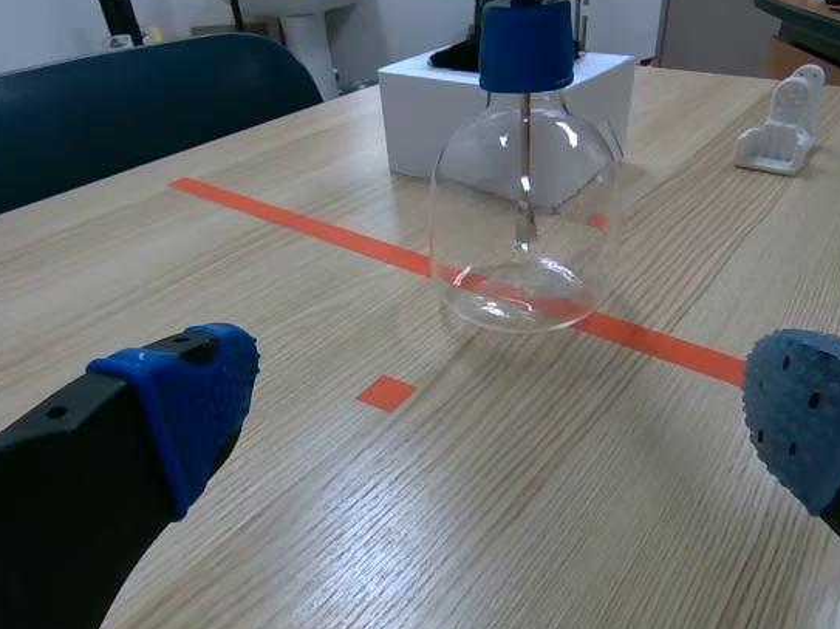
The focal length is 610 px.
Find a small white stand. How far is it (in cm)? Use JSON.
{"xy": [778, 147], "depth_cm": 46.0}
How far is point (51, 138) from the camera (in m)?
0.535
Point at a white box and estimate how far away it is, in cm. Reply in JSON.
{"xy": [427, 102], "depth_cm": 43.9}
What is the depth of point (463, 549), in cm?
20.6
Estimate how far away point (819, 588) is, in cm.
18.8
